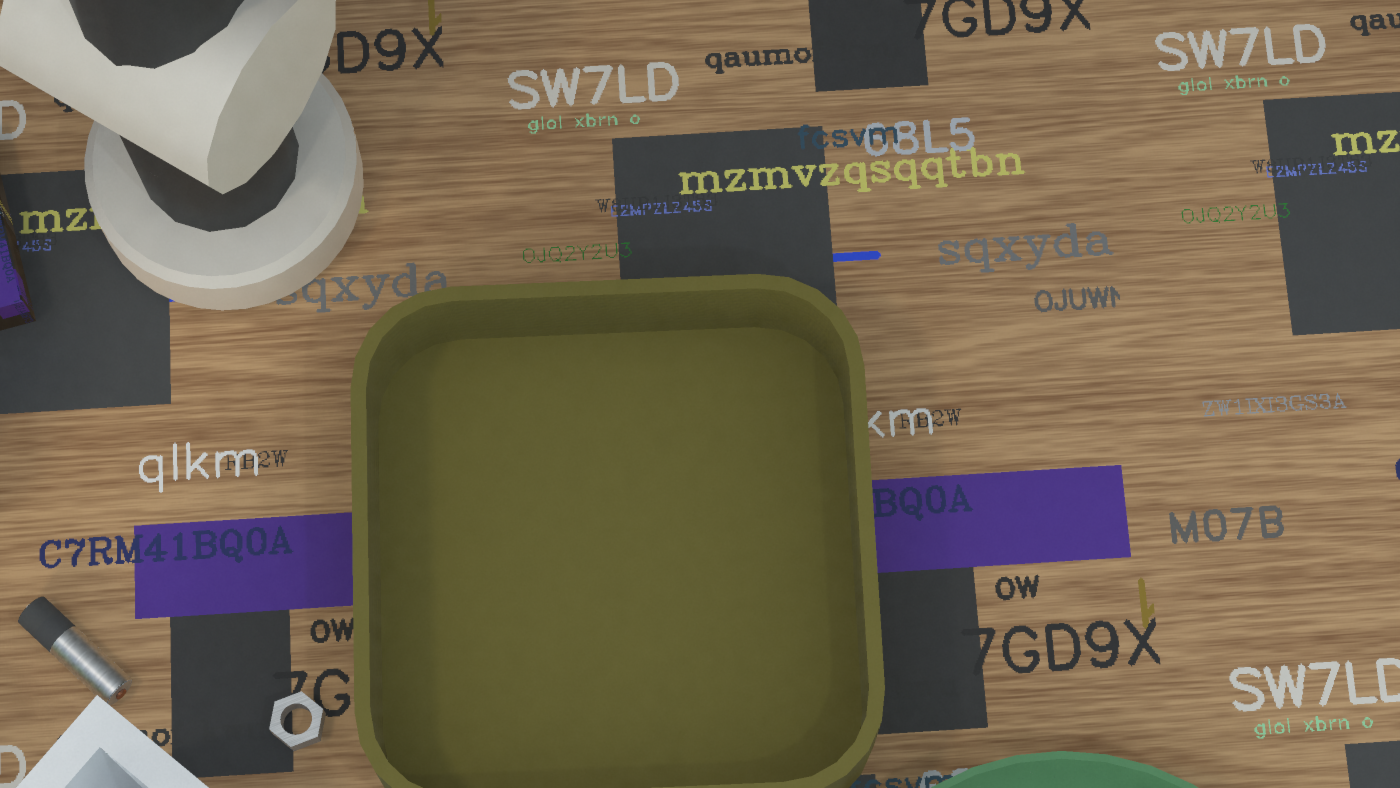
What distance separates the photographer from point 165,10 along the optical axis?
1.036 metres

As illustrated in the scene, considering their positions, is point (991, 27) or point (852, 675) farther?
point (991, 27)

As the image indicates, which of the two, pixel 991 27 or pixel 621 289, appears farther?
pixel 991 27

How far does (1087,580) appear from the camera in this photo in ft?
3.984

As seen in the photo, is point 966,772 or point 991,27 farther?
point 991,27

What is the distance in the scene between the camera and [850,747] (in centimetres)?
114.2

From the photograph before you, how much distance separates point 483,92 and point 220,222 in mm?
132

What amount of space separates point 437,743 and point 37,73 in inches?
11.91

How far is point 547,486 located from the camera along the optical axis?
122.2cm

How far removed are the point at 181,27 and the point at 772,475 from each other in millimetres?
315

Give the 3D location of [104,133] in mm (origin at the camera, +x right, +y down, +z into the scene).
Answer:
(-241, -106, 1231)

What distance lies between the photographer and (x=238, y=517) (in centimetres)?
122.1

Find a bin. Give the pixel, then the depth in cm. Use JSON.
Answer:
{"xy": [615, 538], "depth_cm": 121.6}

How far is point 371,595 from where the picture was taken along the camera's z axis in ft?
3.837

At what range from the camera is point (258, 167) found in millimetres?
1133

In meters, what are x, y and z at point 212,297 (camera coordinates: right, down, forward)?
(-0.197, -0.039, 1.227)

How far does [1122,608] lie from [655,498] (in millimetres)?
191

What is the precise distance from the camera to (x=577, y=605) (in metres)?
1.208
